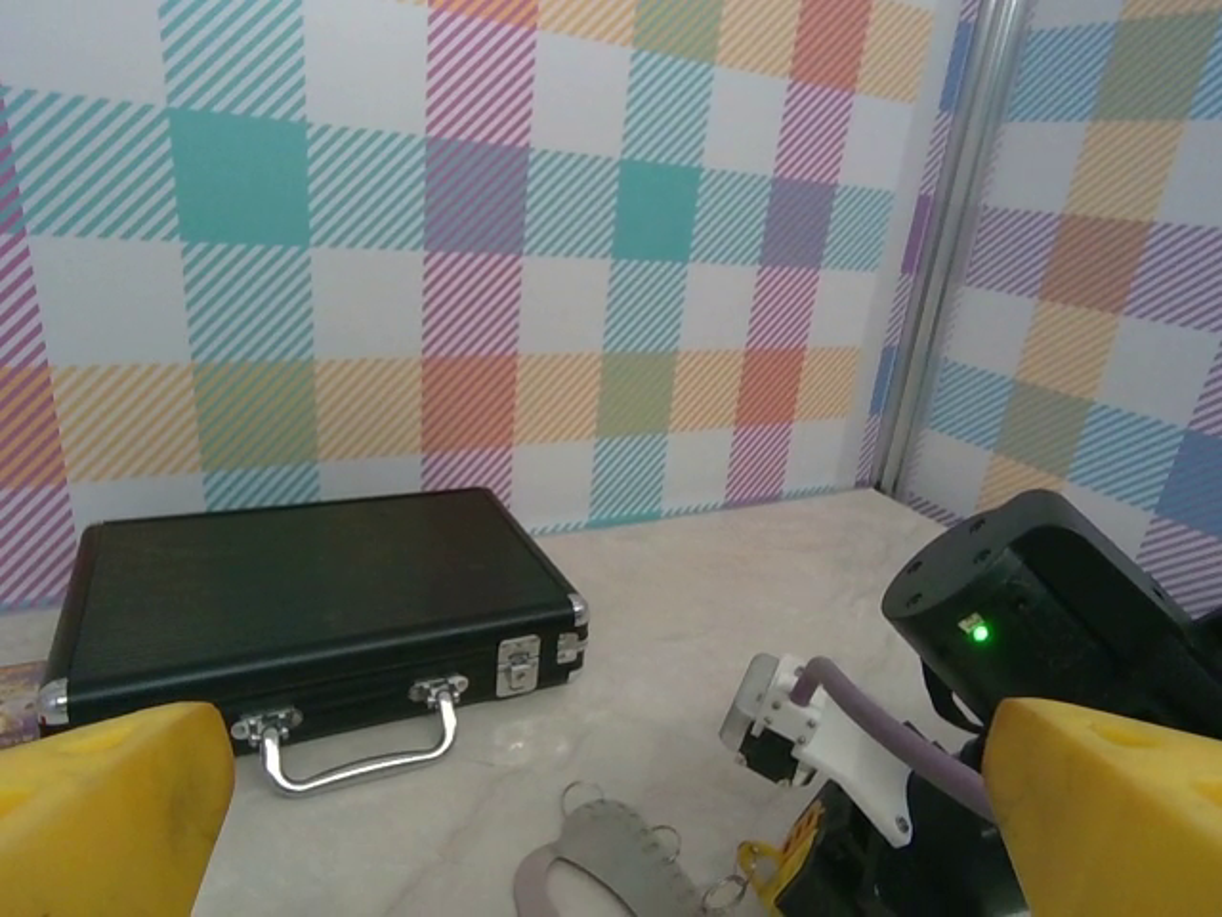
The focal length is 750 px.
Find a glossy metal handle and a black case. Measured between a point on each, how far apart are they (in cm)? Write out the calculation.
Glossy metal handle: at (379, 765), depth ≈ 40.7 cm
Black case: at (316, 610), depth ≈ 44.5 cm
Offset across the image ≈ 9.1 cm
Depth offset = 44.5 - 40.7 = 3.8 cm
Total distance = √(offset across the image² + depth offset²) = √(9.1² + 3.8²) = 9.9 cm
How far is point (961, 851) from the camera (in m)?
0.266
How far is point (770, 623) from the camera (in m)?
0.603
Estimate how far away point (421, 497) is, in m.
0.604
